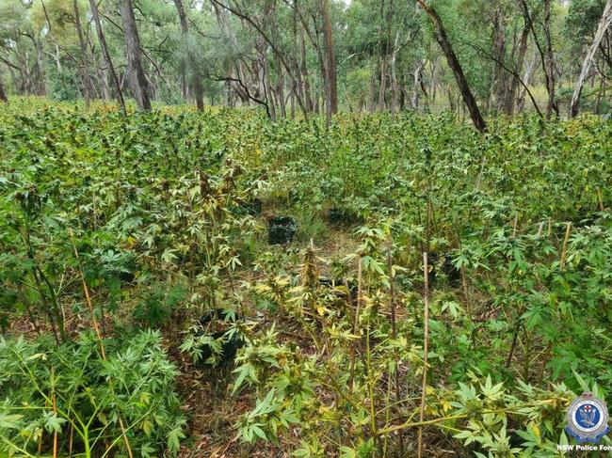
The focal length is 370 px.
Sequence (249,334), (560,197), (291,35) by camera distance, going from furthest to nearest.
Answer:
(291,35), (560,197), (249,334)

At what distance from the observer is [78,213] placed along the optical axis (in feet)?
10.9

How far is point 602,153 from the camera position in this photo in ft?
14.5

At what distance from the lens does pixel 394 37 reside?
67.5 ft

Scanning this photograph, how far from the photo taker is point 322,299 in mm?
1999

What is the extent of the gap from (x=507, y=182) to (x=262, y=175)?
279 cm

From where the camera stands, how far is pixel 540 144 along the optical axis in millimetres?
4789

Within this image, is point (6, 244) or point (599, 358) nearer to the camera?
point (599, 358)

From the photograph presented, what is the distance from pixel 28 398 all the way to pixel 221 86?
3490 cm

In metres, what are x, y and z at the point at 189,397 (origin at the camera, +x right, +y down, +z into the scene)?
(-0.88, 1.28, 2.80)

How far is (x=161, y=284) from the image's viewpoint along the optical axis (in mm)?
3701

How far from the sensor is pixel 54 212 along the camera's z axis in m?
2.78

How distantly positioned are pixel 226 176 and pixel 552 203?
3.27 metres

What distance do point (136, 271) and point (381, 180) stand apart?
366cm

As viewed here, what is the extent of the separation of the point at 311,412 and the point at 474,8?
869 inches

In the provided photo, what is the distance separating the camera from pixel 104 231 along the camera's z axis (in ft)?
9.57

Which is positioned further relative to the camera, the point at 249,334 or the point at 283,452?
the point at 283,452

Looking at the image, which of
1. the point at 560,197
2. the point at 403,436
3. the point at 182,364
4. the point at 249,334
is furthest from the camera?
the point at 560,197

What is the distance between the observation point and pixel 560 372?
205 cm

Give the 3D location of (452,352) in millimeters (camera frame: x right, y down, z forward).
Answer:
(888, 748, 2240)

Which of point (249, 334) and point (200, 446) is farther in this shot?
point (200, 446)

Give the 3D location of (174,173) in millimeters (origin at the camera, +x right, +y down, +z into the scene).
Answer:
(-1823, -771, 5125)

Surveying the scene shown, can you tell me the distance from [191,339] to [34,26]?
41.5 metres
